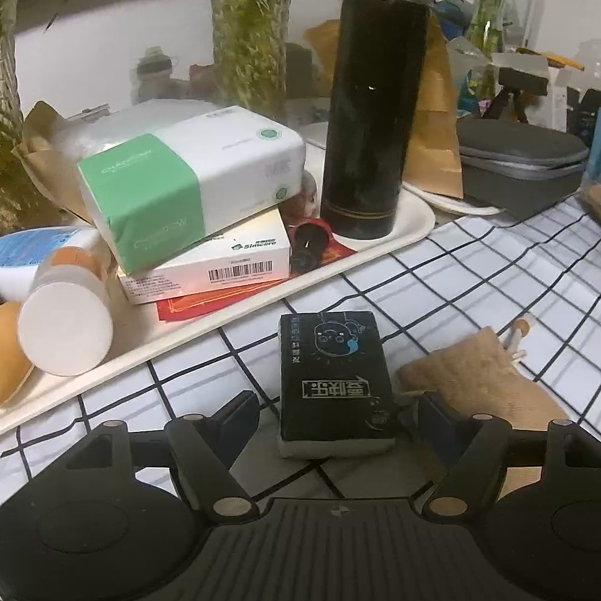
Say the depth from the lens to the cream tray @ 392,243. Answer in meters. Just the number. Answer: 0.268
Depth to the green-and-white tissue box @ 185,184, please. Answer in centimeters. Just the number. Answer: 17.4
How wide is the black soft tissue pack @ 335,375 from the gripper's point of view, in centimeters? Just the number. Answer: 4.9
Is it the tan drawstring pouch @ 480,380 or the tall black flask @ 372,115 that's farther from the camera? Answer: tall black flask
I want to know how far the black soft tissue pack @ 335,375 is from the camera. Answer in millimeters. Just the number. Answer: 161
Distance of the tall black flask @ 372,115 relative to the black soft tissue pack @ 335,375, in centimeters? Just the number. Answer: 17.9
